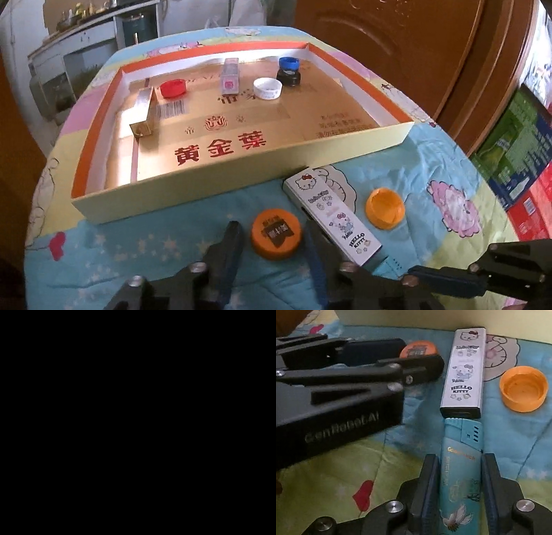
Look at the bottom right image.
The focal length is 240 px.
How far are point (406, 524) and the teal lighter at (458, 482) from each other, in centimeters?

4.2 cm

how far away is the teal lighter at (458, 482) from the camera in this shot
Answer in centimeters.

11.3 cm

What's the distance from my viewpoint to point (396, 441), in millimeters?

153 mm

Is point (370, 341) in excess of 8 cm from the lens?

yes

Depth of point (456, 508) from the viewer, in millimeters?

108 mm

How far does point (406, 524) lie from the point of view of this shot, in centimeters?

8.0 cm

